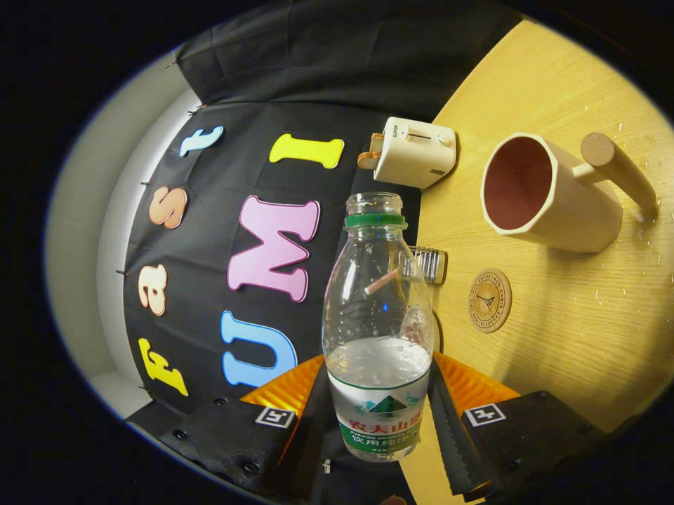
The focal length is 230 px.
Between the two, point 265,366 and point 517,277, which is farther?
point 265,366

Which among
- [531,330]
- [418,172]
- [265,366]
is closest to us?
[531,330]

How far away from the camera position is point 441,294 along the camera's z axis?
40.4cm

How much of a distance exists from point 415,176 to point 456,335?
39.3 cm

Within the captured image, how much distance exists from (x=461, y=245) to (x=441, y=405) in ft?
1.191

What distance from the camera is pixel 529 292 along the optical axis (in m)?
0.197

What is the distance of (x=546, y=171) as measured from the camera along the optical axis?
0.115 metres

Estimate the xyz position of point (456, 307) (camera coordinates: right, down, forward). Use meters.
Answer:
(0.203, 0.110, 0.349)

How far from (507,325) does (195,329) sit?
92.3 cm

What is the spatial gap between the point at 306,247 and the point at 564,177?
69.5 cm

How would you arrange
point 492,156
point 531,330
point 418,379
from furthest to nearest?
1. point 531,330
2. point 492,156
3. point 418,379

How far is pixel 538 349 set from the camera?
6.13 inches

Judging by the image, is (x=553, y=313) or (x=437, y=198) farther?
(x=437, y=198)

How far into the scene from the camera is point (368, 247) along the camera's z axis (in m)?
0.107

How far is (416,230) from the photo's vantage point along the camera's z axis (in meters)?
0.701

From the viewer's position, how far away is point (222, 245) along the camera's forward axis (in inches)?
29.76

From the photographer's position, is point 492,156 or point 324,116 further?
point 324,116

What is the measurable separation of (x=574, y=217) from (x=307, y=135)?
0.953 meters

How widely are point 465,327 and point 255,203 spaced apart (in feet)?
2.497

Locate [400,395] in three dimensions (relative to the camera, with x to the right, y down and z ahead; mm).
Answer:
(27, 80, 88)

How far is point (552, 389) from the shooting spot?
110mm

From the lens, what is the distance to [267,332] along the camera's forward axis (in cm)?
68.6

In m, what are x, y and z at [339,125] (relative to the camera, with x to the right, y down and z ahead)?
(-0.020, -0.605, 0.829)
